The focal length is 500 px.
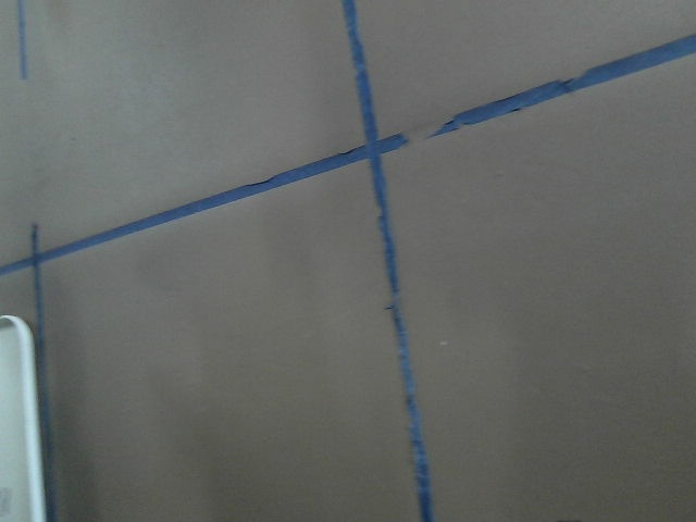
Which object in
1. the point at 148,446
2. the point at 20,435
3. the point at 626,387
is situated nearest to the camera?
the point at 626,387

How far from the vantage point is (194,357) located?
1.398 feet

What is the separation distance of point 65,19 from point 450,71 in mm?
434

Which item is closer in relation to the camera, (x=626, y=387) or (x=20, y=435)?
(x=626, y=387)

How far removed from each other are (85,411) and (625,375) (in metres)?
0.467

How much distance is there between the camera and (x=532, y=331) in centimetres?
30.3

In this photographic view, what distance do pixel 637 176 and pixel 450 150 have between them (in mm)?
110

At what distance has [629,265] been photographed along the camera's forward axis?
0.281 meters

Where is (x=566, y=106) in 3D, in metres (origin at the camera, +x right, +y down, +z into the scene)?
(0.129, -0.091, 0.299)

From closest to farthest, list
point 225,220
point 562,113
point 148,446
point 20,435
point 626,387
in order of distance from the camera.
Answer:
point 626,387
point 562,113
point 225,220
point 148,446
point 20,435

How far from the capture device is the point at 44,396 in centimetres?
51.7

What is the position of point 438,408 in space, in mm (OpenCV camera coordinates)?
(58, 97, 328)

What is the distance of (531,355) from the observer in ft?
0.995

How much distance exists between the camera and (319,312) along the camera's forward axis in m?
0.372

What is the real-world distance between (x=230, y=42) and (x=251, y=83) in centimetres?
4.5

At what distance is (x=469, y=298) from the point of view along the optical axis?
32.2 centimetres

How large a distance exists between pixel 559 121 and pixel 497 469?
0.215m

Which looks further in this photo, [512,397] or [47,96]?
[47,96]

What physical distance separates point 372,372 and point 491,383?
0.081 m

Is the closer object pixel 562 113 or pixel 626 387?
pixel 626 387

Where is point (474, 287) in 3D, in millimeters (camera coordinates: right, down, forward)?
(80, 18, 320)

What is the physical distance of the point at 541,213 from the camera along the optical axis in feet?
0.996

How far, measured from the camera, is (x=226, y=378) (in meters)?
0.409
